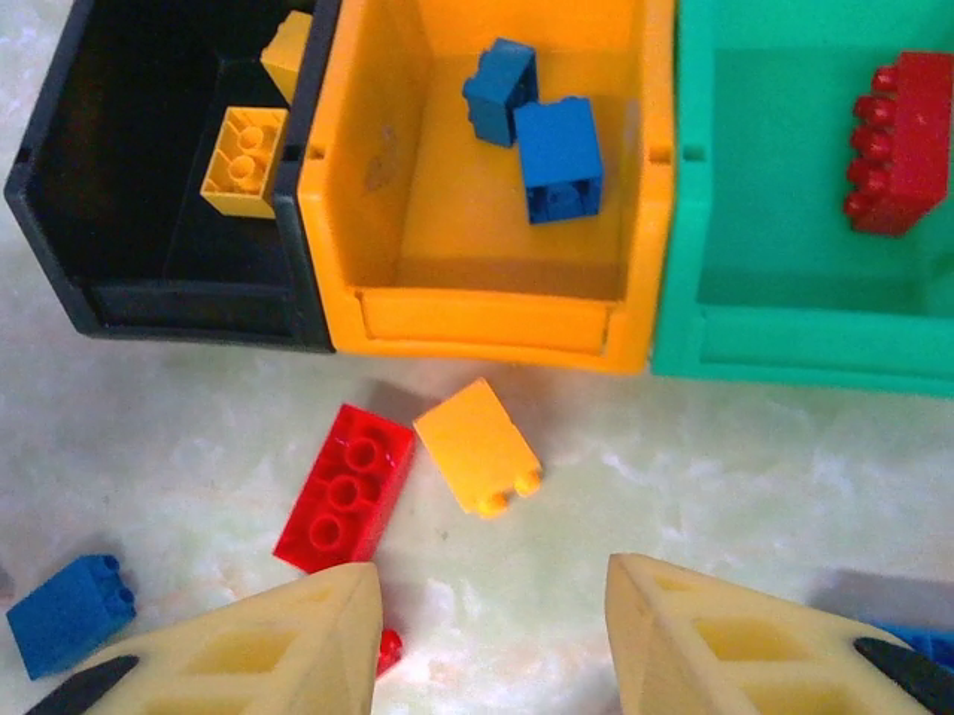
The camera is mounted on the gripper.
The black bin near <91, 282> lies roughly 23.2 centimeters from the fingertips.
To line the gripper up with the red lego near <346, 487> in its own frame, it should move 5.5 centimeters to the left and 7.0 centimeters down.
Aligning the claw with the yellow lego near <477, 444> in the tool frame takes 0.3 centimeters to the left and 4.5 centimeters down.
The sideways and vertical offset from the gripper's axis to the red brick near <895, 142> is 15.4 centimeters to the right and 5.6 centimeters up.
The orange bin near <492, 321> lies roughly 13.0 centimeters from the fingertips.
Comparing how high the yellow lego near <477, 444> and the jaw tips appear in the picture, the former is higher.
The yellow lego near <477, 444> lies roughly 11.8 centimeters from the fingertips.
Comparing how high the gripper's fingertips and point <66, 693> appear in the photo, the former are higher.
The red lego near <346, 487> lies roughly 14.7 centimeters from the fingertips.
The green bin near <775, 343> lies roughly 14.8 centimeters from the fingertips.
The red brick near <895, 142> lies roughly 23.0 centimeters from the fingertips.
